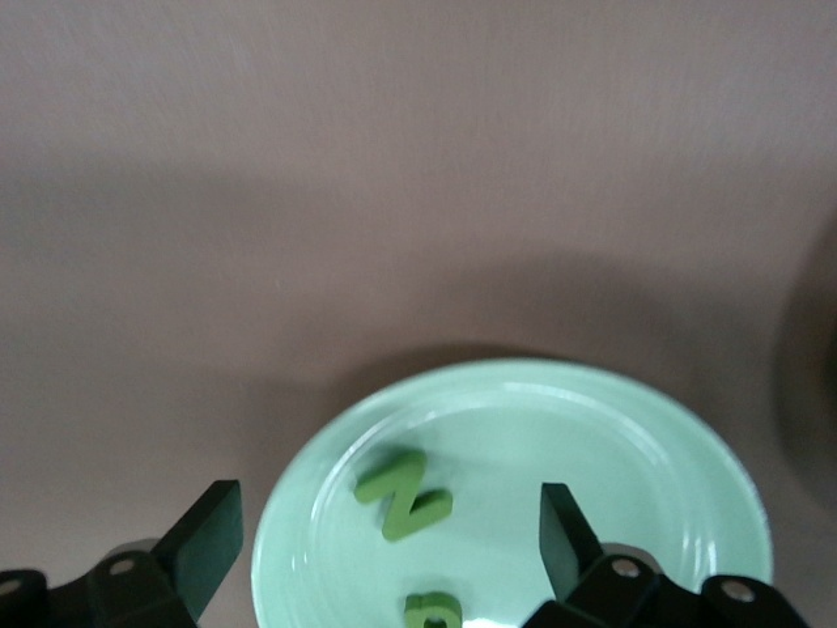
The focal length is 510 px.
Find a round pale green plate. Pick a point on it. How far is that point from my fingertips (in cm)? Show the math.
Where the fingertips would meet: pixel (390, 511), depth ≈ 16.4 cm
Round pale green plate: pixel (501, 425), depth ≈ 20.0 cm
Forward = object depth - fingertip depth = 20.0 - 16.4 = 3.6 cm
Right of the fingertips ≈ 4.1 cm
Down from the fingertips ≈ -2.0 cm
Distance = √(forward² + right² + down²) = √(3.6² + 4.1² + (-2.0)²) = 5.8 cm
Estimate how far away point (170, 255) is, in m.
0.19
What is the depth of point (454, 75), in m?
0.17
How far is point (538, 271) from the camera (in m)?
0.19
